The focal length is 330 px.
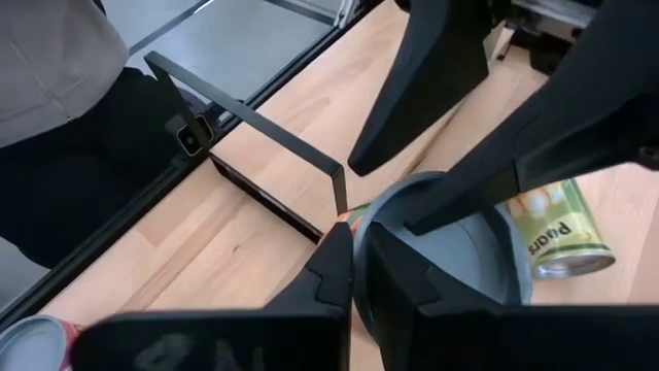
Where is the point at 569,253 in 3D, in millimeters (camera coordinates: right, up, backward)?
(199, -56, -272)

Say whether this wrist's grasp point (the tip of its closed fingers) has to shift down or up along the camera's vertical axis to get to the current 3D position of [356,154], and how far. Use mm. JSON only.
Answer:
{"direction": "up", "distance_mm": 29}

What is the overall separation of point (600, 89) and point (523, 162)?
2.3cm

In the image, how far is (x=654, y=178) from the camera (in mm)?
379

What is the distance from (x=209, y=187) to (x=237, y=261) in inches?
4.26

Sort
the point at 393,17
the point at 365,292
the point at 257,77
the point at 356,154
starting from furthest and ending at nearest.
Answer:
the point at 257,77, the point at 393,17, the point at 356,154, the point at 365,292

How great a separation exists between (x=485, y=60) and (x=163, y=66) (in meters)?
0.237

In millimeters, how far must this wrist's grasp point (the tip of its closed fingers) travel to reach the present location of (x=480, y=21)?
88

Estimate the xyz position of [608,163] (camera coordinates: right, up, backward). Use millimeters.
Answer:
(87, 7, -102)

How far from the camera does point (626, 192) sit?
37.3cm

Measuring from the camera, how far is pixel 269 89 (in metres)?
0.493

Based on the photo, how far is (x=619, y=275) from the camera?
0.325 m

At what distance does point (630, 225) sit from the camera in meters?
0.351

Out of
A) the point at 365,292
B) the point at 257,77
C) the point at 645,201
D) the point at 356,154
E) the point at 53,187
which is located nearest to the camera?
the point at 365,292

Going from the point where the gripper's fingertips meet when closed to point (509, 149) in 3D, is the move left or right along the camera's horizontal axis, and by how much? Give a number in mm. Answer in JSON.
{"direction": "right", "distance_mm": 38}

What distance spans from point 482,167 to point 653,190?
1.400ft

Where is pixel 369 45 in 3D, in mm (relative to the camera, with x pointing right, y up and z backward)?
(58, 196, -469)

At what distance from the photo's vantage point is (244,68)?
1755mm

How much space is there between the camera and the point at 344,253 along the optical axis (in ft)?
0.266

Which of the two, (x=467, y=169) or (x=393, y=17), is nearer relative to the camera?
(x=467, y=169)

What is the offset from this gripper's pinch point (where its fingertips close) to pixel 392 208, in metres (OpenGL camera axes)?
(0.011, 0.011, -0.001)

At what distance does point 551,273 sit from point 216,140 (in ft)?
1.347

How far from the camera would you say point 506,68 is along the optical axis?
488mm

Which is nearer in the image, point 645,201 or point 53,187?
point 645,201

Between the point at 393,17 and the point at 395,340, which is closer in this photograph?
the point at 395,340

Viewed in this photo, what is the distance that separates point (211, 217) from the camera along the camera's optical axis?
1.282ft
